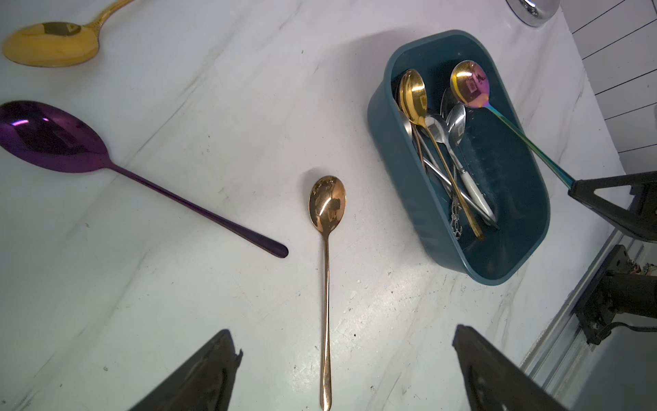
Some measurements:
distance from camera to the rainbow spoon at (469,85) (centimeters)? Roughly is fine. 26 cm, roughly.
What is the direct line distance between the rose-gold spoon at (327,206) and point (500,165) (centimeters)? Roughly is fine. Estimated: 24 cm.
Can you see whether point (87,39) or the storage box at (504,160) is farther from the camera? The storage box at (504,160) is farther.
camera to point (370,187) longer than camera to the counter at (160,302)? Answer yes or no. yes
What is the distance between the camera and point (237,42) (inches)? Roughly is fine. About 9 in.
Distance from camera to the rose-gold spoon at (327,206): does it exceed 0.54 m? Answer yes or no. no
